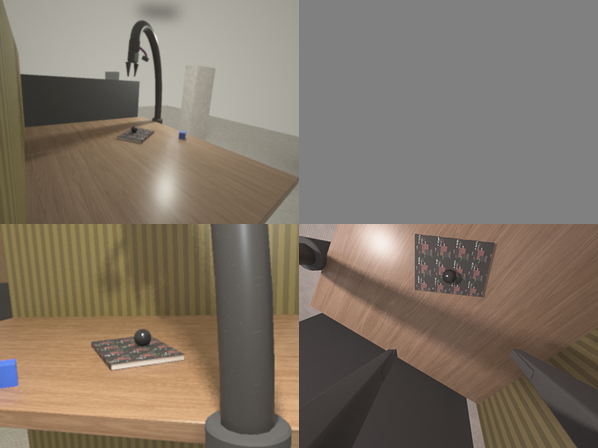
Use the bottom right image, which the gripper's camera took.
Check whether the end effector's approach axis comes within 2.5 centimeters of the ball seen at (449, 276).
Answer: no
